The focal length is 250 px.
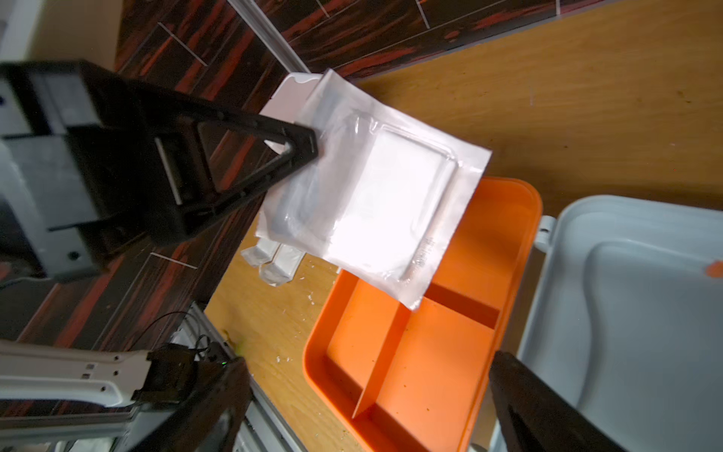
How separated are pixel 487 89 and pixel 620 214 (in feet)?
1.099

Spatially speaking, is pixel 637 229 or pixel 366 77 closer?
pixel 637 229

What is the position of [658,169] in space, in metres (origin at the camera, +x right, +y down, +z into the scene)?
(0.295, -0.051, 0.254)

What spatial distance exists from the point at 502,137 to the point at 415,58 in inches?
14.21

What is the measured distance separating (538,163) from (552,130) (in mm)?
50

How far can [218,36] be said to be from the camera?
66.2 centimetres

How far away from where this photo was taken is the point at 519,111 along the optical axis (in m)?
0.377

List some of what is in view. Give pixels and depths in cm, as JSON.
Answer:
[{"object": "gauze packet", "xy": [390, 196], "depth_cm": 14.4}]

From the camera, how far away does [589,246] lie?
6.88 inches

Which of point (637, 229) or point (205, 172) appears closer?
point (205, 172)

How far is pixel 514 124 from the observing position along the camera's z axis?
1.219ft

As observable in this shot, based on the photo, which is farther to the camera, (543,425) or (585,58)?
(585,58)

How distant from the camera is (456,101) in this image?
46.2 centimetres

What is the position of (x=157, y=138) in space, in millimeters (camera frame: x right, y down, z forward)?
(-79, -31, 96)

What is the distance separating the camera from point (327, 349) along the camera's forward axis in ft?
0.871

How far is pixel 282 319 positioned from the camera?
481mm

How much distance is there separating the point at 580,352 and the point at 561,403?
4.64 inches

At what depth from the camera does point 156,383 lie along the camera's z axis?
0.396 meters
